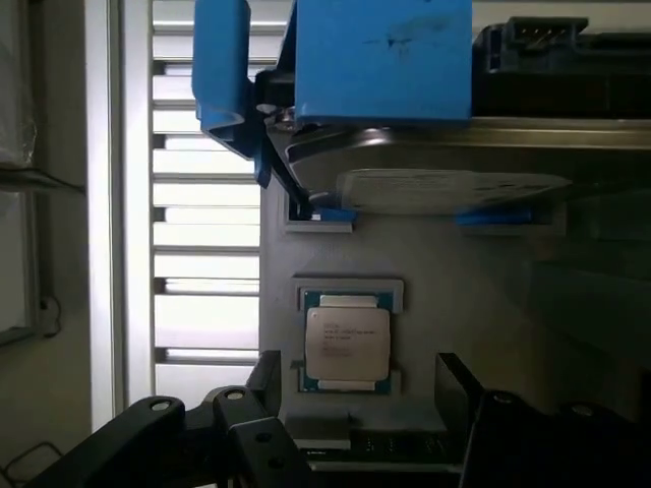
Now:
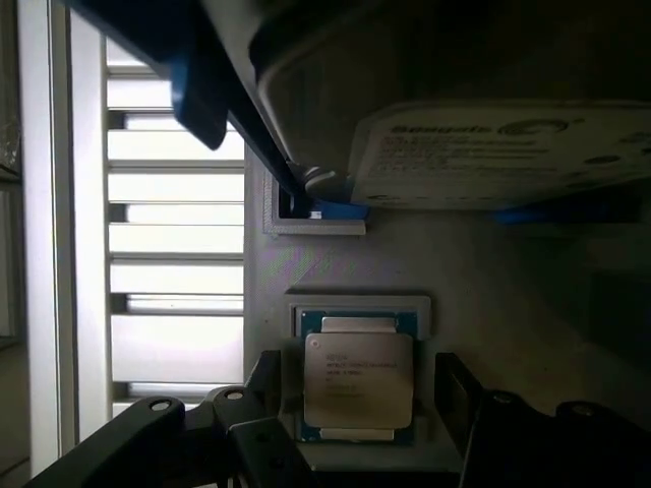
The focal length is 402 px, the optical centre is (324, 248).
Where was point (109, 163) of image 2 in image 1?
[153, 175]
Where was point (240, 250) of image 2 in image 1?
[257, 244]
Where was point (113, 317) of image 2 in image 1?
[156, 297]
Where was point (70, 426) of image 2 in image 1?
[121, 382]
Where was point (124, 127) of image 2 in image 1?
[164, 147]
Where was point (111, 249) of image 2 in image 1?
[154, 243]
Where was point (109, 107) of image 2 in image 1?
[154, 131]
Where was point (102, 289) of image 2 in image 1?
[147, 274]
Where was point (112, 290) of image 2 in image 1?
[155, 275]
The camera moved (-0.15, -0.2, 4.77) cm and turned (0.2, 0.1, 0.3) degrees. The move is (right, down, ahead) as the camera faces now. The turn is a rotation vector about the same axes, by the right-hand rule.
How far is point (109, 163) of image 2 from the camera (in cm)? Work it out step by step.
Same point in image 1: (153, 175)
Lens distortion: small
Corrected for the turn = (153, 175) rotated by (-0.2, -0.1, -0.3) degrees = (152, 177)
Shift in x = 152 - 109 = 43 px
Pixels from centre = 152 - 324 = -172 px
Depth = (focal length · move right - pixels from centre · move ahead) / shift = (402 · (-0.15) - (-172) · 4.77) / 43 = (-60.3 - (-820.44)) / 43 = 760.14 / 43 = 17.7 cm
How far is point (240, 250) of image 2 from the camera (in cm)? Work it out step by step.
Same point in image 1: (257, 244)
Lens distortion: small
Corrected for the turn = (257, 244) rotated by (-0.2, -0.1, -0.3) degrees = (256, 246)
Shift in x = 256 - 240 = 16 px
Pixels from centre = 256 - 324 = -68 px
Depth = (focal length · move right - pixels from centre · move ahead) / shift = (402 · (-0.15) - (-68) · 4.77) / 16 = (-60.3 - (-324.36)) / 16 = 264.06 / 16 = 16.5 cm
